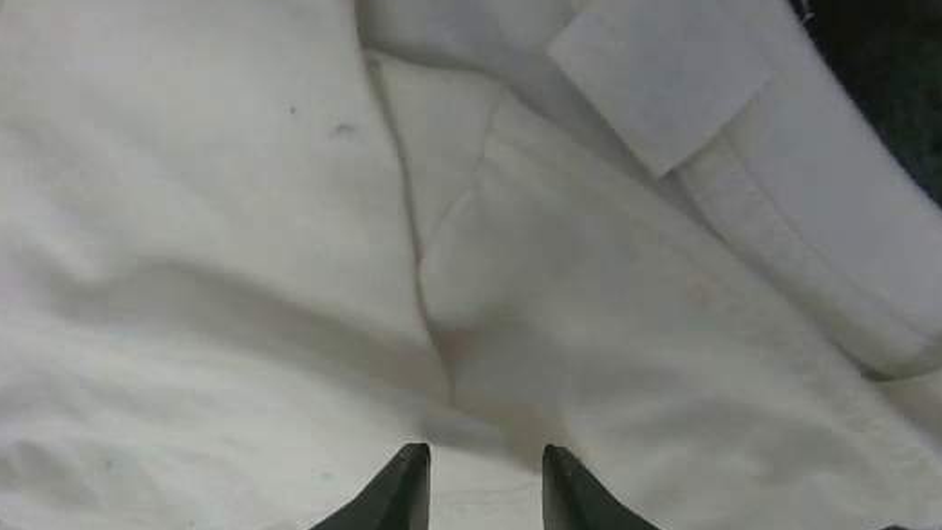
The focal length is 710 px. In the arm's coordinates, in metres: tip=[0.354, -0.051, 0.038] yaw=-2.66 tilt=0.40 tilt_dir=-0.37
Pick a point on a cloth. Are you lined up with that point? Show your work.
Cloth: pixel (237, 252)
Spot straight below the gripper: (510, 398)
Gap right in the picture ~ -0.063 m
Gap up in the picture ~ 0.033 m
Picture right, in the arm's axes = (cos(yaw), sin(yaw)) = (cos(-2.66), sin(-2.66)) = (-0.886, -0.463)
Picture up, in the arm's axes = (-sin(yaw), cos(yaw)) = (0.463, -0.886)
Move = gap right * picture right + gap up * picture up = -0.063 * (-0.886, -0.463) + 0.033 * (0.463, -0.886) = (0.071, 0.000) m
New position = tip + move = (0.354, -0.051) + (0.071, 0.000) = (0.425, -0.051) m
Distance to move = sqrt(0.071**2 + 0.000**2) = 0.071 m
Lined up (within 0.02 m)? 0.071 >= 0.02, so no
